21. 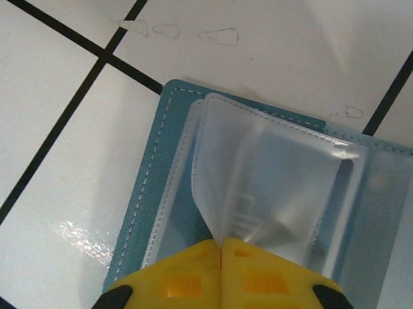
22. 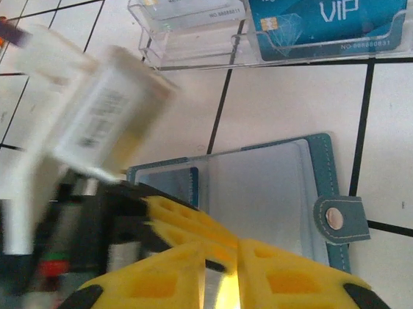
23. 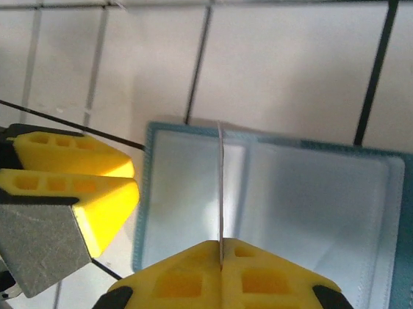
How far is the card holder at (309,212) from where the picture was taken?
approx. 13.9 cm
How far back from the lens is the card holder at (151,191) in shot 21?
approx. 10.6 cm
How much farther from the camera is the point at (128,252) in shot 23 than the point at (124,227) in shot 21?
10.5 cm
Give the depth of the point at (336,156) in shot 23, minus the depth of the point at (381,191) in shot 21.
3.4 cm
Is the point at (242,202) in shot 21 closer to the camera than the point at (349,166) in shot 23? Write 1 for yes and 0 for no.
1
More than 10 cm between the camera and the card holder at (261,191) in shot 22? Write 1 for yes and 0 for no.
1
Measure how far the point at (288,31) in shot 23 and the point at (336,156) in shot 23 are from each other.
approx. 7.1 cm
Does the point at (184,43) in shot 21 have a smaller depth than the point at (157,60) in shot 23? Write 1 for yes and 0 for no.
1
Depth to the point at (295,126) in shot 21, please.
approx. 10.2 cm
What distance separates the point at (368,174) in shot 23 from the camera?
approx. 12.4 cm
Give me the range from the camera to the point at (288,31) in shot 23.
approx. 15.1 cm
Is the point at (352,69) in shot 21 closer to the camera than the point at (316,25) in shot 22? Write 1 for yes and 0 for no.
1
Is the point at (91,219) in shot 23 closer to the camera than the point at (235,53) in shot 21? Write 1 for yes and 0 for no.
0
